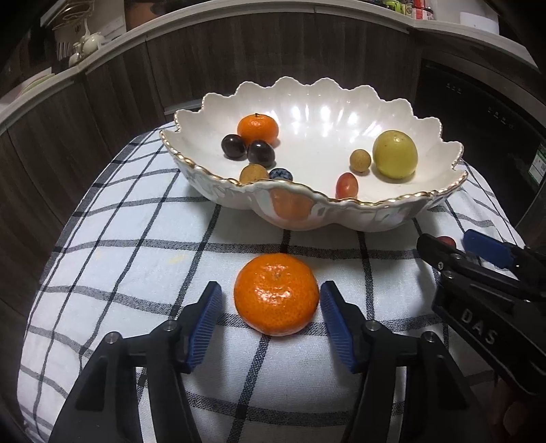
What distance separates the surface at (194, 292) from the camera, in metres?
The camera is 0.128 metres from the surface at (194, 292).
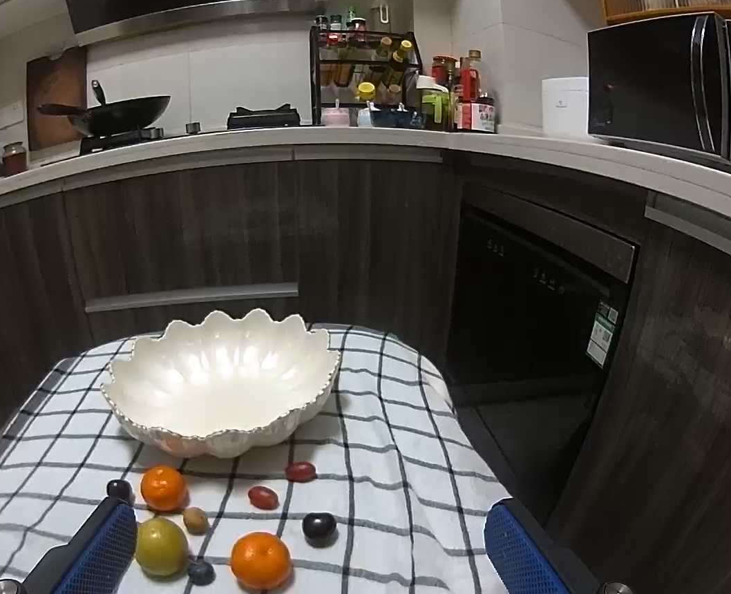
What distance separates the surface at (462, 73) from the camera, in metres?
The camera is 1.006 metres from the surface at (462, 73).
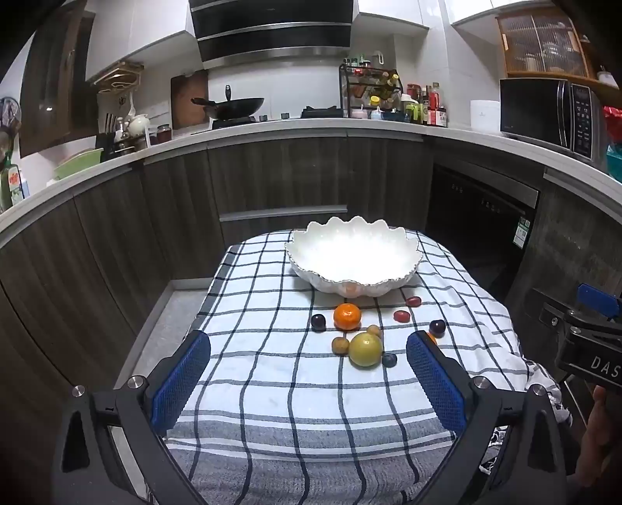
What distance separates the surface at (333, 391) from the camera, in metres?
The camera is 0.277 metres from the surface at (333, 391).
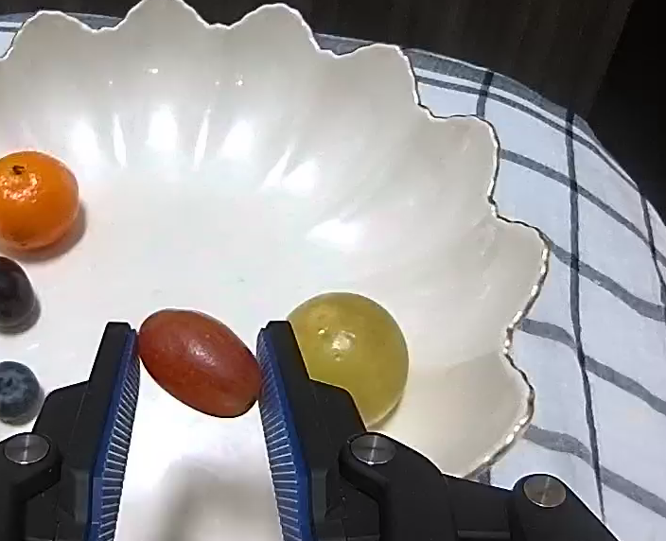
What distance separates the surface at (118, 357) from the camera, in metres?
The camera is 0.104 metres from the surface at (118, 357).
